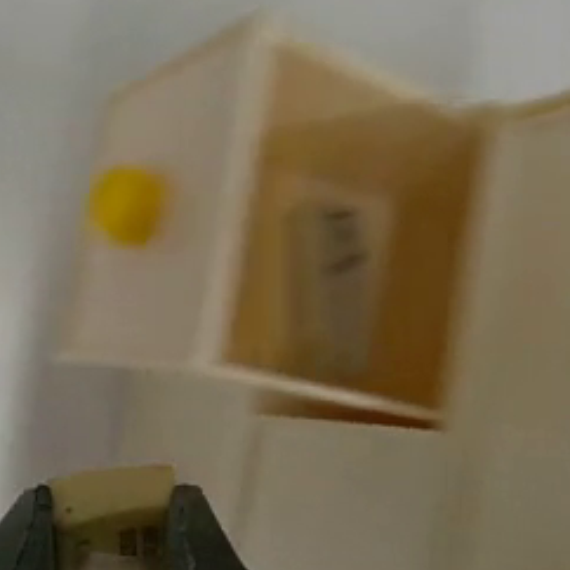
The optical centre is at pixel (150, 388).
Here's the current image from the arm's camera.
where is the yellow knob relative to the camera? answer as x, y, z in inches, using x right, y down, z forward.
(-0.2, -1.6, 8.3)
